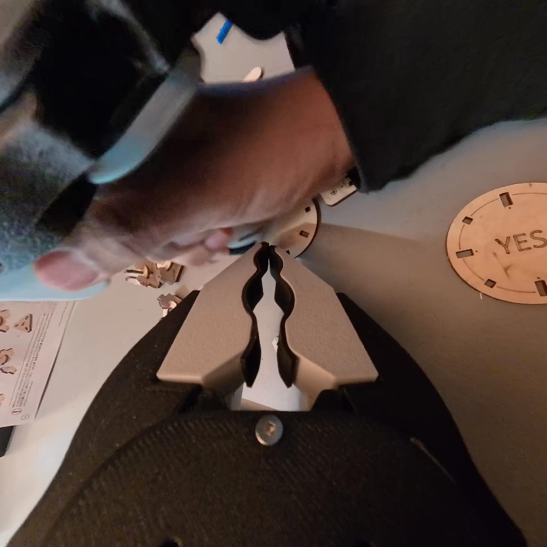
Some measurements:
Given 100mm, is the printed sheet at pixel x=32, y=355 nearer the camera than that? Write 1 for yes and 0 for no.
0
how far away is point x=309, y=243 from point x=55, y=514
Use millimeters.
135mm
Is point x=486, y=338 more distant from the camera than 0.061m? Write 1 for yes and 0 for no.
1
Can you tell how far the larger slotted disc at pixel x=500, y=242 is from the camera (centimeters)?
10cm
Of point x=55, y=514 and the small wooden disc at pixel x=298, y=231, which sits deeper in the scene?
the small wooden disc at pixel x=298, y=231
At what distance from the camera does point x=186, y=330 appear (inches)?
3in
